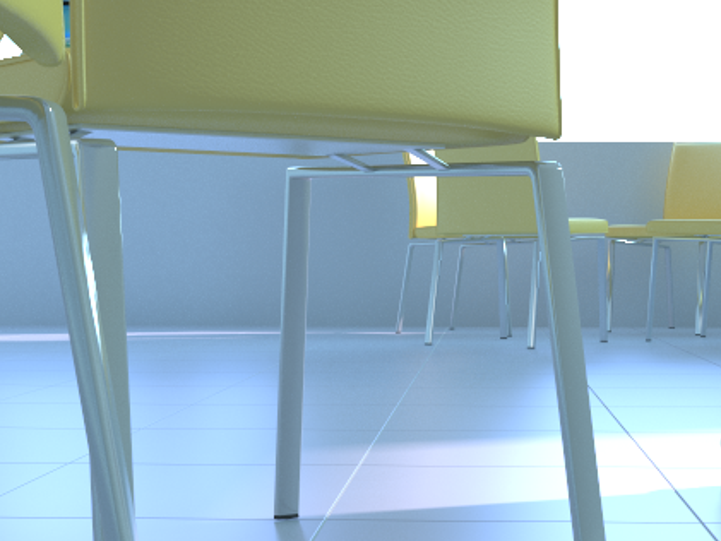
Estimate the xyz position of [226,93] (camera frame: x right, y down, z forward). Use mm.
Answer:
(-80, -106, 921)

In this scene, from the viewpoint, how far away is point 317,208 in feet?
19.4

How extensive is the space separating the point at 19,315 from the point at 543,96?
517 centimetres

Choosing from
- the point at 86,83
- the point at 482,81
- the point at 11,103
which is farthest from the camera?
the point at 482,81

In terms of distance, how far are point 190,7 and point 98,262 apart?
163mm

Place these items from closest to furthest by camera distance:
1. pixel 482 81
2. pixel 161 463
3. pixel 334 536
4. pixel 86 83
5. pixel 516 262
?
pixel 86 83
pixel 482 81
pixel 334 536
pixel 161 463
pixel 516 262

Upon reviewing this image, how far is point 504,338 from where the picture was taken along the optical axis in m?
4.88

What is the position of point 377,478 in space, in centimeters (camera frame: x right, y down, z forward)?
(2, 23, 170)

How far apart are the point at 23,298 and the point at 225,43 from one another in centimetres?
524

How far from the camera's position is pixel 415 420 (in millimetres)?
2339

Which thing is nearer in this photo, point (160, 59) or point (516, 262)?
point (160, 59)

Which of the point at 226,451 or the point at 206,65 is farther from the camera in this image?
the point at 226,451

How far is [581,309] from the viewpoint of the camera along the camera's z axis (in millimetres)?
5827

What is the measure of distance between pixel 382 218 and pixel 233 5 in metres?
4.97

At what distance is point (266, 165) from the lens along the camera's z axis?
593cm

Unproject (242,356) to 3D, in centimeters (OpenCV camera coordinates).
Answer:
(-31, 23, 395)

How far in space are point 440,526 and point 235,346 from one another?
309cm

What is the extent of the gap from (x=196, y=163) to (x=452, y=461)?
166 inches

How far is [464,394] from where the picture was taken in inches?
110

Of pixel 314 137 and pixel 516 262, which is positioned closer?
pixel 314 137

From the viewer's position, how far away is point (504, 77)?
1.04 metres

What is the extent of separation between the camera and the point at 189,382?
3097 millimetres

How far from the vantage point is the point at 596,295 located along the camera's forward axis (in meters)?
5.82
